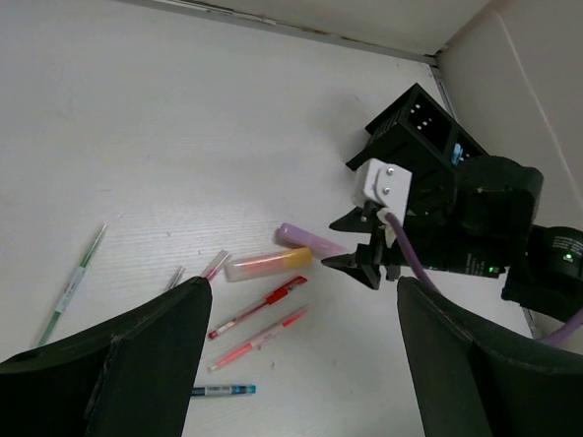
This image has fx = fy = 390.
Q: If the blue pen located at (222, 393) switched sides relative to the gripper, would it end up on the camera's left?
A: no
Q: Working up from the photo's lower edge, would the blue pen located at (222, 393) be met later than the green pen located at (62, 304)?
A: no
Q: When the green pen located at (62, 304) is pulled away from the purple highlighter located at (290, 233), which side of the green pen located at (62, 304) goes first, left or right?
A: left
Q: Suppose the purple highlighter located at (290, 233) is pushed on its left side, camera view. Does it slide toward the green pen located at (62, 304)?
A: no
